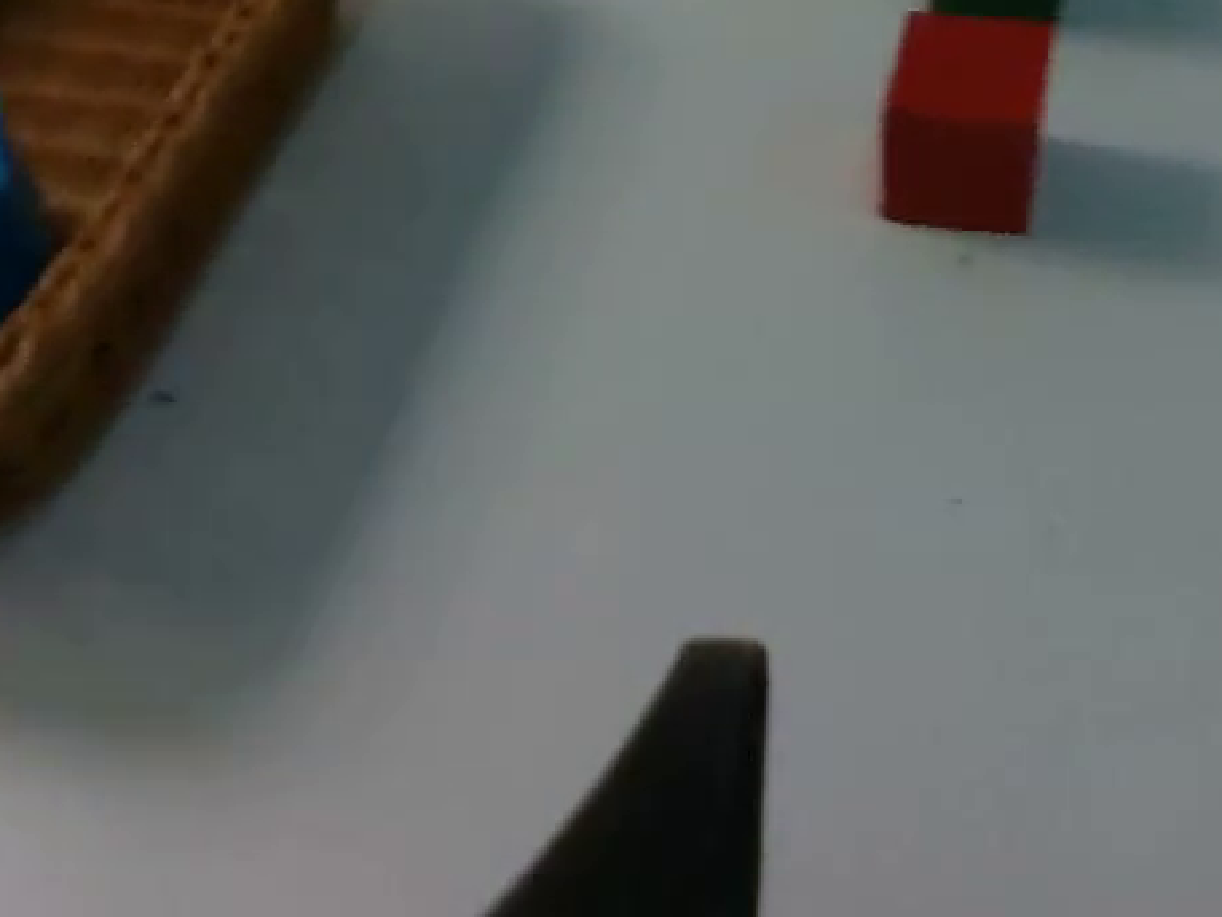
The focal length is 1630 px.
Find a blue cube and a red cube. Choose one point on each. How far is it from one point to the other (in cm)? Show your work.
Blue cube: pixel (20, 234), depth ≈ 48.4 cm
Red cube: pixel (960, 119), depth ≈ 50.0 cm
Difference in the image plane ≈ 28.0 cm
Depth difference = 50.0 - 48.4 = 1.6 cm
Total distance = √(difference in the image plane² + depth difference²) = √(28.0² + 1.6²) = 28.0 cm
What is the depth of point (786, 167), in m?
0.561
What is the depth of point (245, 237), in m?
0.546
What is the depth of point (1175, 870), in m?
0.391
